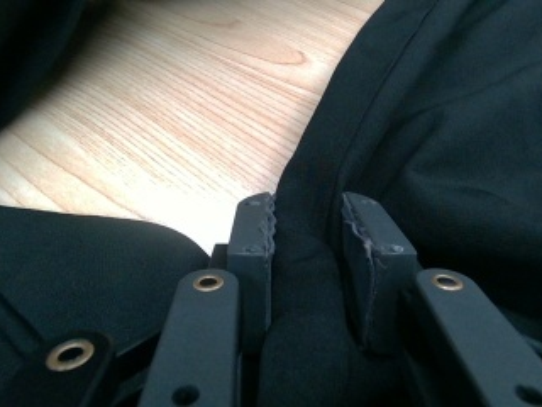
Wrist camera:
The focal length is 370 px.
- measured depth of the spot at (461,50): 16.1 cm.
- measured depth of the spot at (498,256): 9.1 cm.
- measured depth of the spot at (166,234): 9.9 cm.
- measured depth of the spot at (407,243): 7.6 cm.
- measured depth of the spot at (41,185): 13.1 cm.
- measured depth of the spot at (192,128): 14.4 cm.
